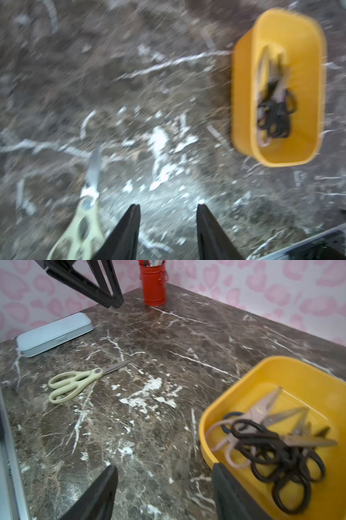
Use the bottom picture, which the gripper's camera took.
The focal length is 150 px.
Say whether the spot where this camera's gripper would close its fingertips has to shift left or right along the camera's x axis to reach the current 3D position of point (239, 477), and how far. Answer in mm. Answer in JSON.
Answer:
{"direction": "right", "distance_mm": 41}

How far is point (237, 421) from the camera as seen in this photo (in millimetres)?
243

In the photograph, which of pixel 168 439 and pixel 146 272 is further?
pixel 146 272

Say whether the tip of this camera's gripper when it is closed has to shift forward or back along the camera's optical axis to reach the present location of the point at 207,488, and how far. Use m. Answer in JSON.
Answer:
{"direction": "forward", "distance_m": 0.122}

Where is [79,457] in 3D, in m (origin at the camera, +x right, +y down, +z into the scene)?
(-0.160, 0.107, 0.236)

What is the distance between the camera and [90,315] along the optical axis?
51.7 cm

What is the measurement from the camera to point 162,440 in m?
0.256

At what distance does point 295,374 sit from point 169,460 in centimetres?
27.4

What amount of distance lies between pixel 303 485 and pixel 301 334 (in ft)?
1.308

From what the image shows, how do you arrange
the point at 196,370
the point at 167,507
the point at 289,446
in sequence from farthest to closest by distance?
1. the point at 196,370
2. the point at 289,446
3. the point at 167,507

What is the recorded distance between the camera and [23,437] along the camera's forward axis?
253 mm

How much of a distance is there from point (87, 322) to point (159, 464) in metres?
0.446

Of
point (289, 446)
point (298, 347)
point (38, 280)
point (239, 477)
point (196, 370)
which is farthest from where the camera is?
point (38, 280)

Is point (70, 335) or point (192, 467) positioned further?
point (70, 335)

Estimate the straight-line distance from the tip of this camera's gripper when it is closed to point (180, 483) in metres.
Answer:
0.148

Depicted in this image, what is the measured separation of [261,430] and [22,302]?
752mm

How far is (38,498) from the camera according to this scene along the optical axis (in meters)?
0.201

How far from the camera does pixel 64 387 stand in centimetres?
30.6

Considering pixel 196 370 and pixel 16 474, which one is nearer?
pixel 16 474

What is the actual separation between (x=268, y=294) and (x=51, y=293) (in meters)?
0.745

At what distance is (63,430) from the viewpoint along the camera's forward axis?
26.2cm

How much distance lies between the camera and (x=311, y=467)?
23.5 cm

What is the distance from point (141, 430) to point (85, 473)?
10.7 centimetres

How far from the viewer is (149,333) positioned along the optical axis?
450 mm

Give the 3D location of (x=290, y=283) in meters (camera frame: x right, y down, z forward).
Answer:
(0.337, -0.286, 0.447)

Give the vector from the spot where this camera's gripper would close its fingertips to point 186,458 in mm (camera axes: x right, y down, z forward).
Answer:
(29, 53, 145)

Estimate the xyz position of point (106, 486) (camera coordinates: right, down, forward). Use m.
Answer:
(-0.039, 0.053, 0.083)
